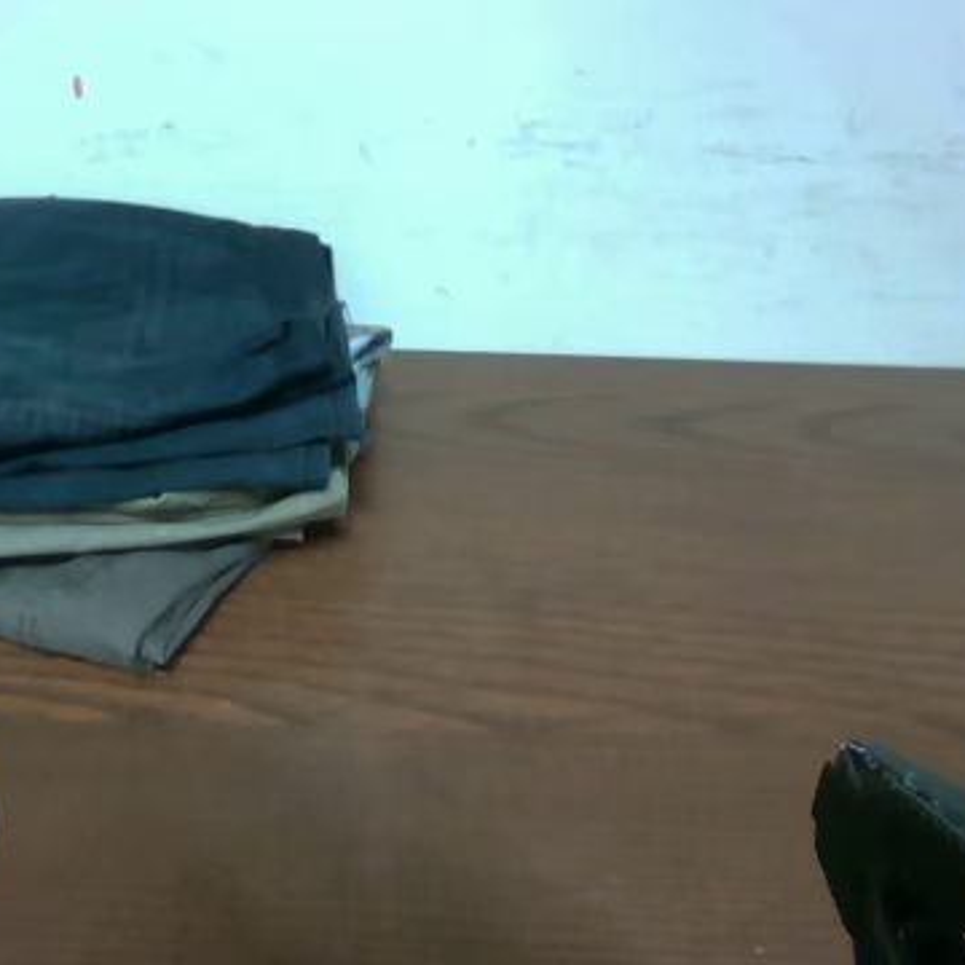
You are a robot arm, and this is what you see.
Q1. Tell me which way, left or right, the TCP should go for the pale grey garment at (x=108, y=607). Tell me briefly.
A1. Easy: left.

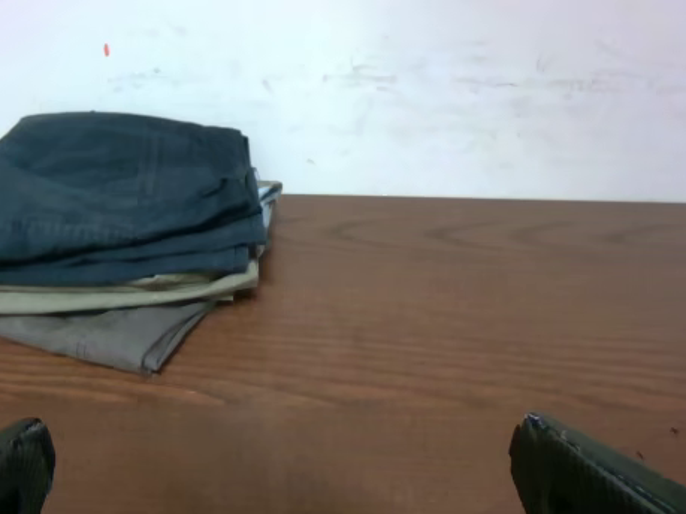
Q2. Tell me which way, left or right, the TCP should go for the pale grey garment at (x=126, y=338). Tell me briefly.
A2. Easy: left.

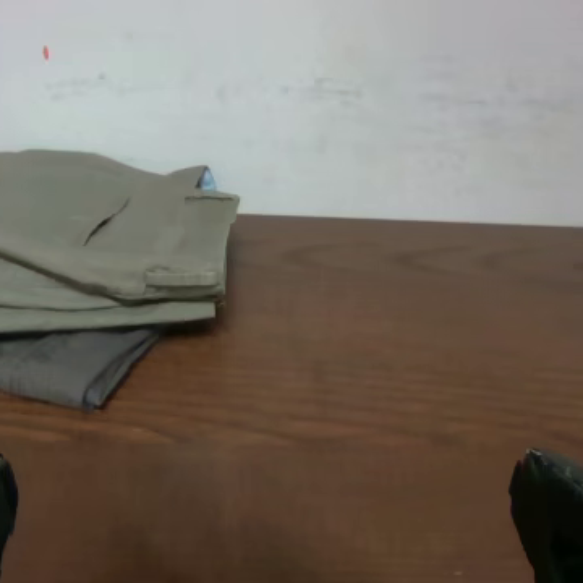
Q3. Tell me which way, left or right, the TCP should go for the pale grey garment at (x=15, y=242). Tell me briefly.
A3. Easy: left.

